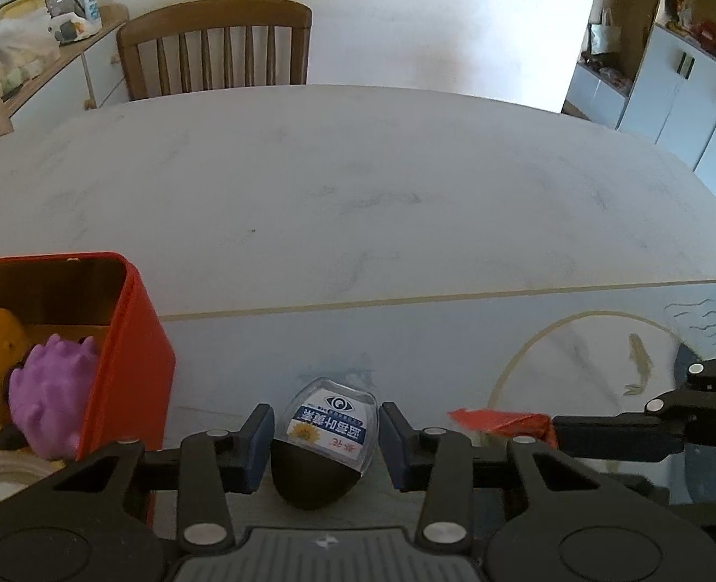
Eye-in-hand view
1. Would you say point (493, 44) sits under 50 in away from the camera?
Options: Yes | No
Yes
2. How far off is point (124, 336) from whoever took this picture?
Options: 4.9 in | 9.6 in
4.9 in
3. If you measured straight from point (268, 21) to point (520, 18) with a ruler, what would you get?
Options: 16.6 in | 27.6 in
27.6 in
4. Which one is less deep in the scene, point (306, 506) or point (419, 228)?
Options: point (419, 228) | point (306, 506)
point (306, 506)
